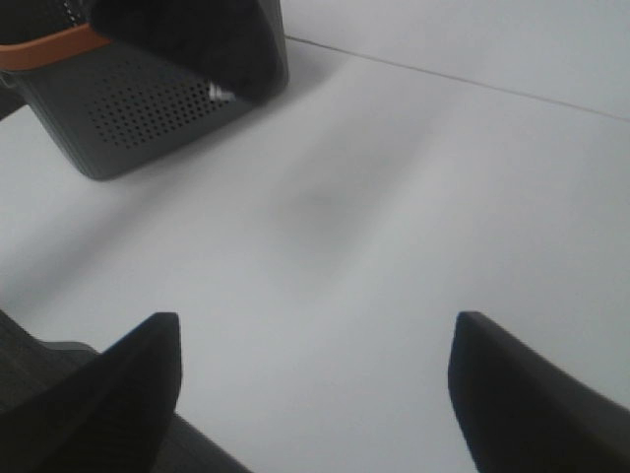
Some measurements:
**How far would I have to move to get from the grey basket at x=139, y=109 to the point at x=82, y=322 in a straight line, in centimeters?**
It's about 27 centimeters.

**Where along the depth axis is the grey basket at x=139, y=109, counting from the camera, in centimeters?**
About 62 centimeters from the camera.

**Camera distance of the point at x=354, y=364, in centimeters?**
Around 44 centimeters.

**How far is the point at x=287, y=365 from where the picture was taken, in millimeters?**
The camera is 444 millimeters from the point at x=287, y=365.

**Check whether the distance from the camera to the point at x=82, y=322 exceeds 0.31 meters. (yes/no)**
Yes

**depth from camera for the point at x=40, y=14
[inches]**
Roughly 28 inches from the viewpoint.

